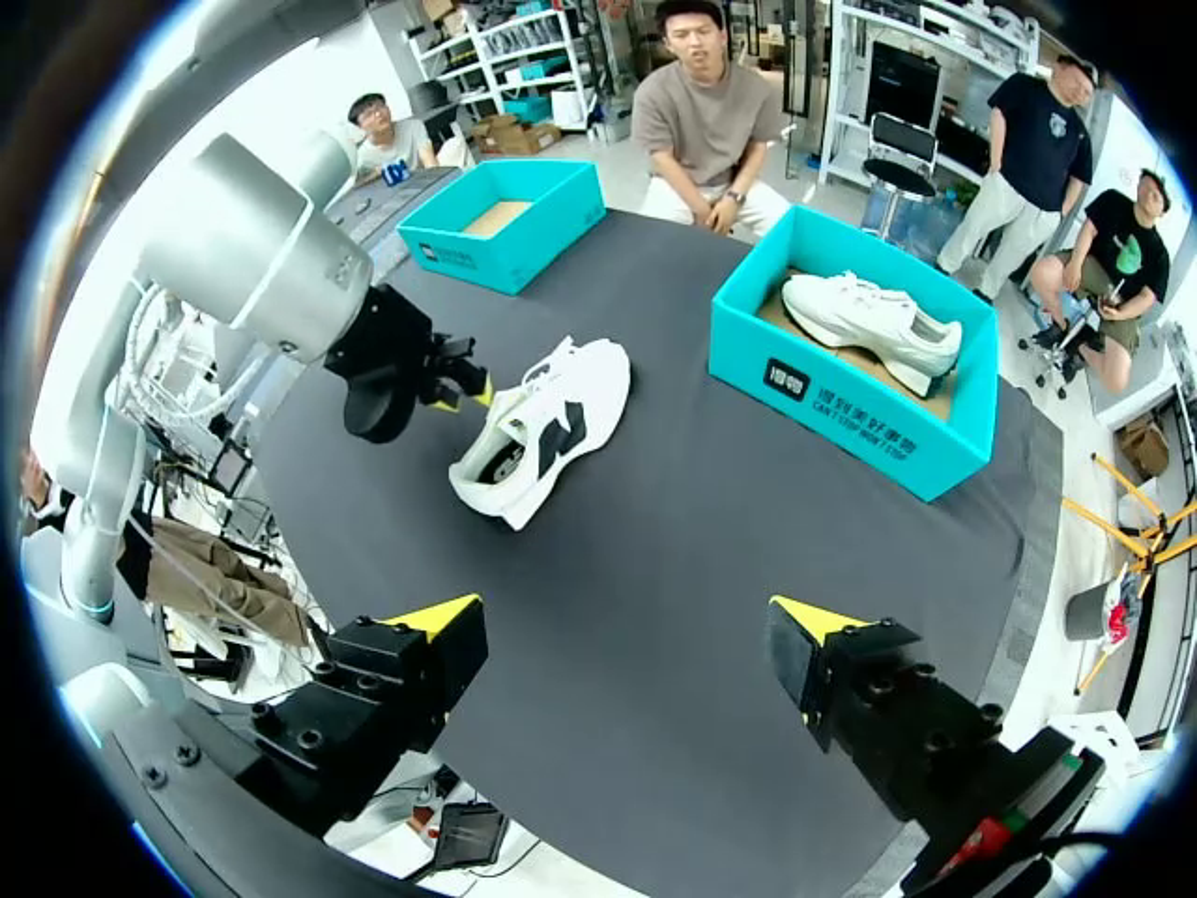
Prompt: Looking at the white shoe at x=563, y=412, how wide is it? Tell me briefly.
Response: Close to 12.0 centimetres.

Prompt: The box at x=558, y=188 and the white shoe at x=563, y=412: distance? Tell me briefly.
Response: Around 46.3 centimetres.

Prompt: i need the depth for the white shoe at x=563, y=412
Tell me briefly.
Response: 46.8 centimetres.

Prompt: From where the camera stands, is the shoebox at x=928, y=444 or the box at x=558, y=188 closer? Tell me briefly.
Response: The shoebox.

